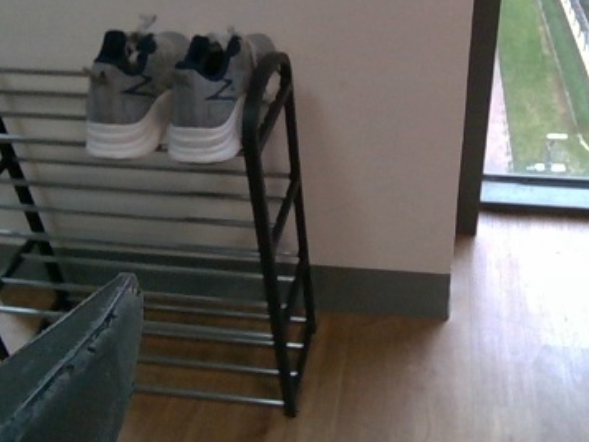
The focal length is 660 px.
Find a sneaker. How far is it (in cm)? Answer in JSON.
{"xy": [132, 73], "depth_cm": 71.7}
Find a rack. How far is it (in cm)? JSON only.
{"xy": [37, 221], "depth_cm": 94.2}
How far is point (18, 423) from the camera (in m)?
0.069
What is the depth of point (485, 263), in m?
1.256
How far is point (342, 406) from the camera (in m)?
1.003
